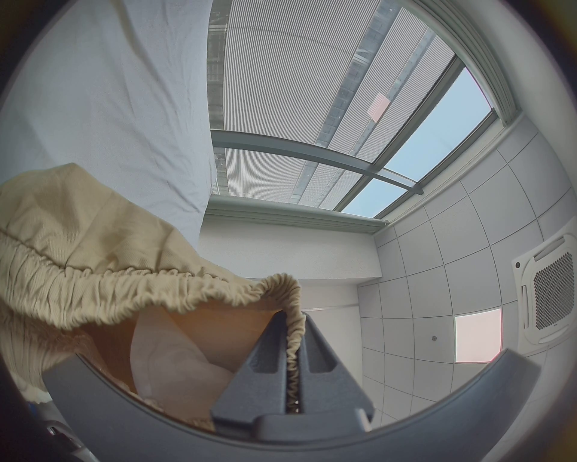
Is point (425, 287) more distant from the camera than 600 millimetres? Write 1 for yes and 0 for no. 1
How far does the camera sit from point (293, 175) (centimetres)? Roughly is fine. 156 centimetres.
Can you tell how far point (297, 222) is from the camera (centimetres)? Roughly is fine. 215 centimetres.
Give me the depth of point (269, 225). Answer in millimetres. 2184 millimetres.
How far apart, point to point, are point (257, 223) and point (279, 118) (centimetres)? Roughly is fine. 136 centimetres.
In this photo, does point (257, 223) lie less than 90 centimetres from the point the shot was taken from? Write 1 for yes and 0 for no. 0
